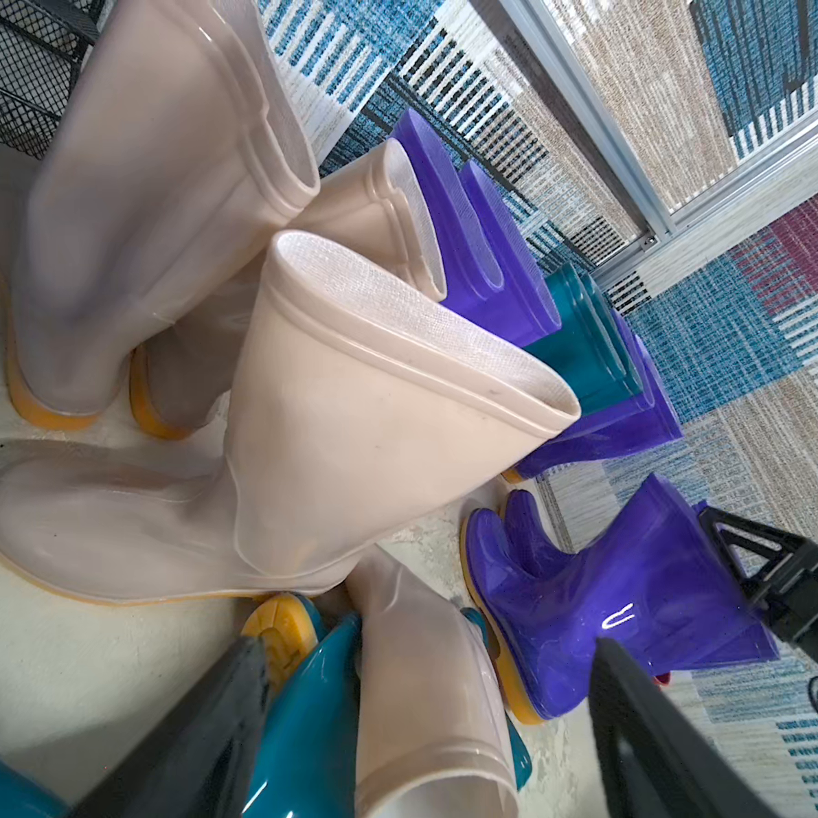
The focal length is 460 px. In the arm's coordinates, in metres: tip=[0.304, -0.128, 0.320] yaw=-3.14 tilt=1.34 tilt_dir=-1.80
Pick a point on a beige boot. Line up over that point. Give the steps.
Beige boot: pixel (387, 404)
Where the gripper would land: (42, 798)
Error right in the picture ~ 0.015 m
Error up in the picture ~ 0.109 m
Picture right, in the arm's axes = (cos(yaw), sin(yaw)) = (cos(-3.14), sin(-3.14)) = (-1.000, -0.002)
Picture up, in the arm's axes = (-sin(yaw), cos(yaw)) = (0.002, -1.000)
Move = error right * picture right + error up * picture up = 0.015 * (-1.000, -0.002) + 0.109 * (0.002, -1.000) = (-0.015, -0.109) m
Goal = tip + move = (0.304, -0.128) + (-0.015, -0.109) = (0.289, -0.237) m
Length of the move = sqrt((-0.015)**2 + (-0.109)**2) = 0.110 m
Lined up to begin with (within 0.02 m)? 0.110 >= 0.02, so no
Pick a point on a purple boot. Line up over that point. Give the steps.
Purple boot: pixel (648, 591)
Where the gripper would land: (42, 798)
Error right in the picture ~ 0.386 m
Error up in the picture ~ 0.158 m
Picture right, in the arm's axes = (cos(yaw), sin(yaw)) = (cos(-3.14), sin(-3.14)) = (-1.000, -0.002)
Picture up, in the arm's axes = (-sin(yaw), cos(yaw)) = (0.002, -1.000)
Move = error right * picture right + error up * picture up = 0.386 * (-1.000, -0.002) + 0.158 * (0.002, -1.000) = (-0.386, -0.159) m
Goal = tip + move = (0.304, -0.128) + (-0.386, -0.159) = (-0.082, -0.287) m
Length of the move = sqrt((-0.386)**2 + (-0.159)**2) = 0.417 m
Lined up to begin with (within 0.02 m)? 0.417 >= 0.02, so no
